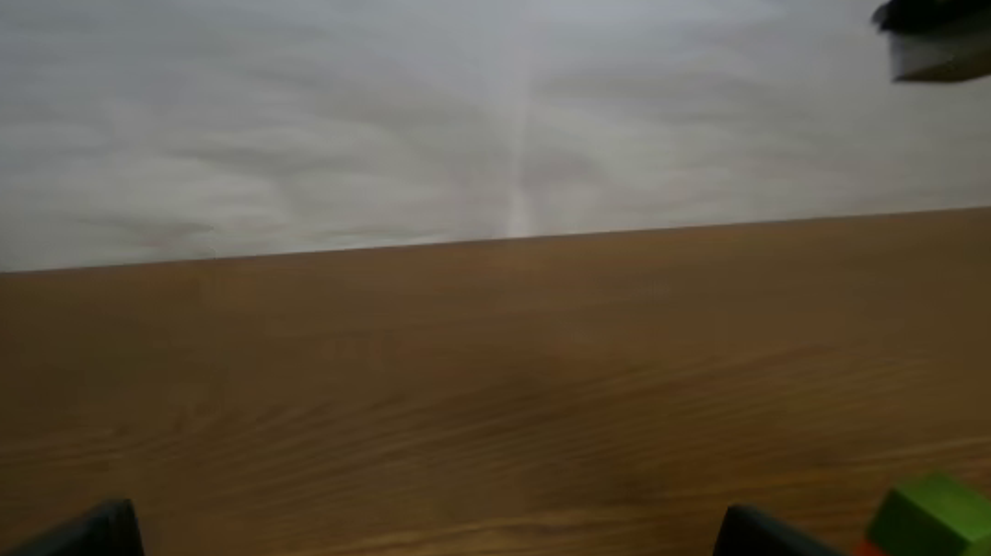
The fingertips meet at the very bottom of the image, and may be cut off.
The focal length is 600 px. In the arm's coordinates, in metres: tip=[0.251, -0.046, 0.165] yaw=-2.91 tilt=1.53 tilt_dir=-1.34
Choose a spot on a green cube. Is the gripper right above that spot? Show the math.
Green cube: pixel (942, 527)
Where the gripper would land: below the picture
Error right in the picture ~ 0.181 m
Error up in the picture ~ 0.085 m
Picture right, in the arm's axes = (cos(yaw), sin(yaw)) = (cos(-2.91), sin(-2.91)) = (-0.973, -0.230)
Picture up, in the arm's axes = (-sin(yaw), cos(yaw)) = (0.230, -0.973)
Move = error right * picture right + error up * picture up = 0.181 * (-0.973, -0.230) + 0.085 * (0.230, -0.973) = (-0.157, -0.124) m
Target = tip + move = (0.251, -0.046) + (-0.157, -0.124) = (0.094, -0.170) m
Length of the move = sqrt((-0.157)**2 + (-0.124)**2) = 0.200 m
Lined up (within 0.02 m)? 0.200 >= 0.02, so no
